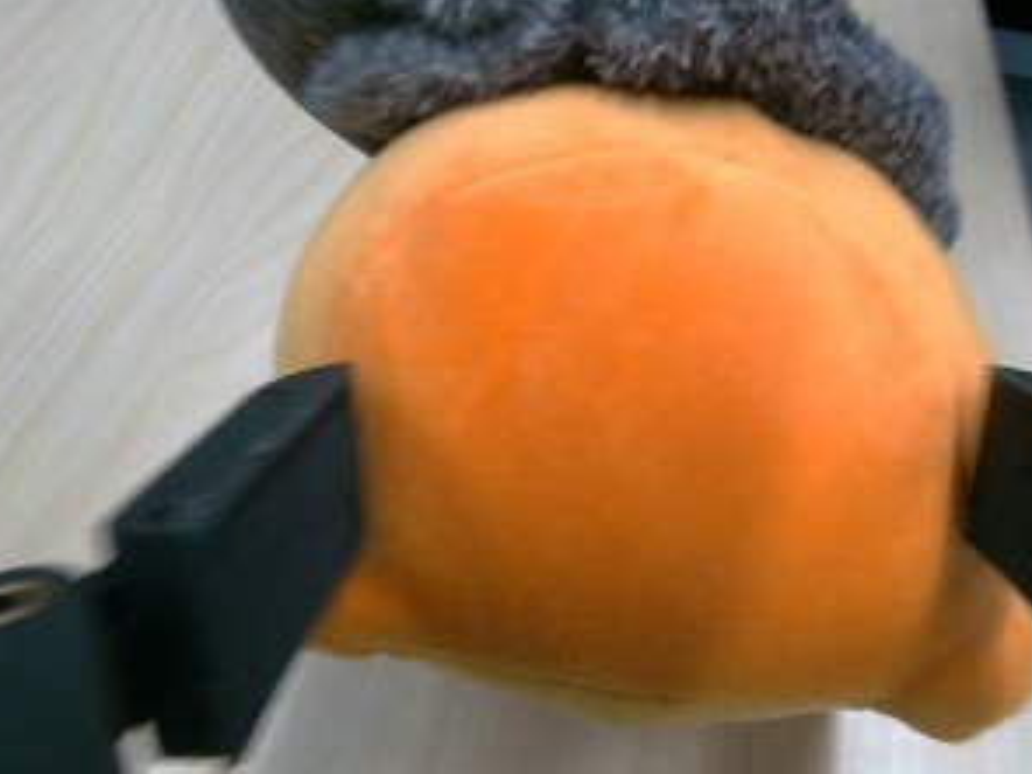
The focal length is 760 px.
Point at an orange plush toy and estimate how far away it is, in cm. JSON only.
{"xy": [627, 285], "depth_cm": 8.8}
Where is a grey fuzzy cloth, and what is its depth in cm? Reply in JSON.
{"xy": [400, 26], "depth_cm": 11.2}
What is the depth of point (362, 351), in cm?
9.3
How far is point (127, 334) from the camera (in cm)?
23.3
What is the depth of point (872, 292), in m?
0.091
